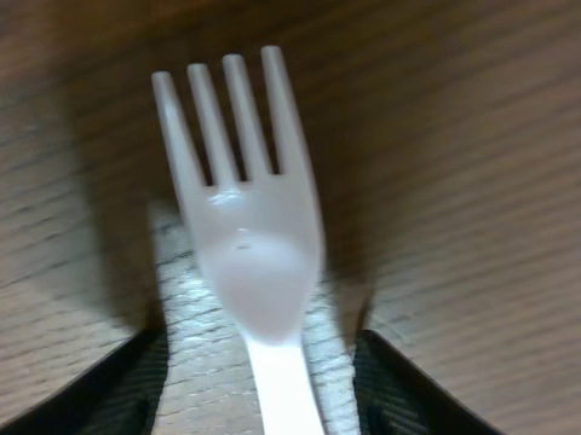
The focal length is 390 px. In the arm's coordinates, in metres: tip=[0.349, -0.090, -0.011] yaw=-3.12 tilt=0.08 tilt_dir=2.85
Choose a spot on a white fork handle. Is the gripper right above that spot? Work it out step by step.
White fork handle: pixel (287, 399)
Going straight down, the gripper lands at: (256, 348)
Error right in the image ≈ 0.009 m
Error up in the image ≈ -0.019 m
Image right, in the arm's axes = (cos(yaw), sin(yaw)) = (cos(-3.12), sin(-3.12)) = (-1.000, -0.022)
Image up, in the arm's axes = (-sin(yaw), cos(yaw)) = (0.022, -1.000)
Move = error right × image right + error up × image up = 0.009 × (-1.000, -0.022) + (-0.019) × (0.022, -1.000) = (-0.009, 0.019) m
New position = tip + move = (0.349, -0.090) + (-0.009, 0.019) = (0.340, -0.071) m
Distance to move = √((-0.009)² + 0.019²) = 0.021 m
Lined up (within 0.02 m)? 0.021 ≥ 0.02, so no
